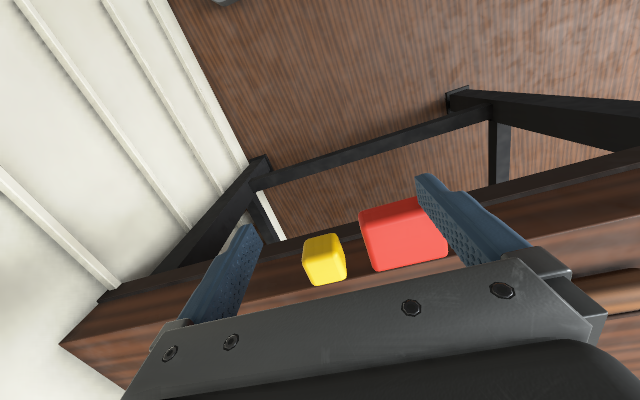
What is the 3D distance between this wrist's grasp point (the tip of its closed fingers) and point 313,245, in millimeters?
41

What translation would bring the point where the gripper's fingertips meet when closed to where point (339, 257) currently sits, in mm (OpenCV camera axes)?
(6, 34, 15)

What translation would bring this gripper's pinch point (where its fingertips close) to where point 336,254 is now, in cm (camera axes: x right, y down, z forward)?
(0.4, 3.1, 1.3)

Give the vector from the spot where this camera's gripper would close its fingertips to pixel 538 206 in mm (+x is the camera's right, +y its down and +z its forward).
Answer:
(207, -2, 71)

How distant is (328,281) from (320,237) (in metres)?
0.035

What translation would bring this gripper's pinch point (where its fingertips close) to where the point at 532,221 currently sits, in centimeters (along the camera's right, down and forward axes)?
(18.9, 1.1, 5.8)

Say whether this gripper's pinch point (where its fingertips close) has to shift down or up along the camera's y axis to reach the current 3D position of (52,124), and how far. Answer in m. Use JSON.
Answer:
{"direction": "up", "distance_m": 0.125}

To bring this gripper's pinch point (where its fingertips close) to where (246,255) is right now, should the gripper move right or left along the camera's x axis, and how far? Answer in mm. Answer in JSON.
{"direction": "left", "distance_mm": 53}

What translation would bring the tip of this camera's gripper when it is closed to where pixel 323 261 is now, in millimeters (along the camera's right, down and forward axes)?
(-6, 37, 14)

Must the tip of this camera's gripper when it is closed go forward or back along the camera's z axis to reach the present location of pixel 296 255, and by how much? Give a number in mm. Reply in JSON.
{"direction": "forward", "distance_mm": 130}

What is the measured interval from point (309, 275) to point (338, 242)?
0.111 feet

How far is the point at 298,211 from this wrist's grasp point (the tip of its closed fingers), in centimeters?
95.2

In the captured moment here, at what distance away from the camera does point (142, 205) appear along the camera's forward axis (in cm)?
45.5

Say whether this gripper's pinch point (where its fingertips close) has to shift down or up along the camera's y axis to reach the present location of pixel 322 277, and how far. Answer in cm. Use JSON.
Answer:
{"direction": "down", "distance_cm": 5.1}

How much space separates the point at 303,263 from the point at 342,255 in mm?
33

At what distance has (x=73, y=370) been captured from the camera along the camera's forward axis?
297 mm

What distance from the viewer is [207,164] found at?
2.185ft

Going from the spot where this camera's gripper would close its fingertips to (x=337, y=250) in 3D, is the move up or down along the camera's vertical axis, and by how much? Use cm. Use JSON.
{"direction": "down", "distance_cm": 2.9}

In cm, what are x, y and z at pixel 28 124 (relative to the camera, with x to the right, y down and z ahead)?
(-41.3, -10.7, 32.2)

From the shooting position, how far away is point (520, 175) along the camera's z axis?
0.987 m
